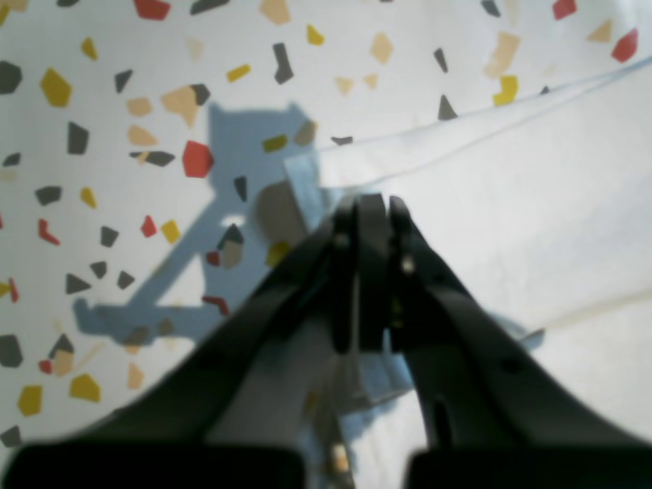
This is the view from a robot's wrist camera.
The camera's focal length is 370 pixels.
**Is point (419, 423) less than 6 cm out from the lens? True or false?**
False.

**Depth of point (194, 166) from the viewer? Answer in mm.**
Somewhere near 154 mm.

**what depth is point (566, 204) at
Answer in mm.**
131 mm.

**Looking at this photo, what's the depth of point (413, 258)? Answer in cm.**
The camera is 9.2 cm from point (413, 258).

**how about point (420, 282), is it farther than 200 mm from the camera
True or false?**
False.

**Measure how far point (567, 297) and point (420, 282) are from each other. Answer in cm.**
Around 8.9 cm.

